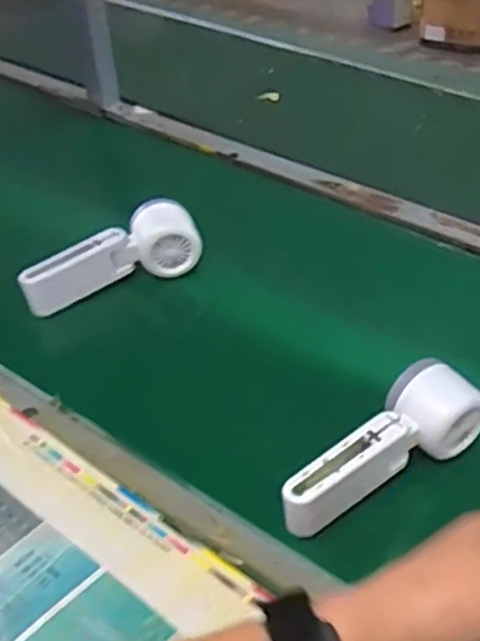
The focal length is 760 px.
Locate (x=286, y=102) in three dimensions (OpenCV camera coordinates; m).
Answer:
(0.068, -0.295, 1.069)

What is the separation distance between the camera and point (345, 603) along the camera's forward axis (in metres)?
0.310

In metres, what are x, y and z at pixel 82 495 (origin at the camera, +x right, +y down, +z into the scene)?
(-0.105, 0.118, 0.515)

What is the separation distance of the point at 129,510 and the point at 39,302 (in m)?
0.261

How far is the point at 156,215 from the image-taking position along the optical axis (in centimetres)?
73.4

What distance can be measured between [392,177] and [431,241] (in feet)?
1.020

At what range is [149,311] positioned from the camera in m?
0.739

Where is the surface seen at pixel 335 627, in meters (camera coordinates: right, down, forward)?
(0.039, 0.127, 0.299)

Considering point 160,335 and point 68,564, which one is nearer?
point 68,564

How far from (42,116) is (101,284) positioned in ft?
1.663

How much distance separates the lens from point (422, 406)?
0.521 metres

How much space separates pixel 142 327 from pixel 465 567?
473 millimetres

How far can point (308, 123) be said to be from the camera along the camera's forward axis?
41.94 inches

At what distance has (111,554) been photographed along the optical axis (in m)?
0.471

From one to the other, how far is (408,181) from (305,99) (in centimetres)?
18.0

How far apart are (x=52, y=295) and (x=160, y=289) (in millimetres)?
101

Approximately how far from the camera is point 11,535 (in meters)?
0.498

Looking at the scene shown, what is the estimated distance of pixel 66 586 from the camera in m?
0.459

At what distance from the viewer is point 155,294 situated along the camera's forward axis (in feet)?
2.440

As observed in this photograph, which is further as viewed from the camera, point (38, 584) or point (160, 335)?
point (160, 335)
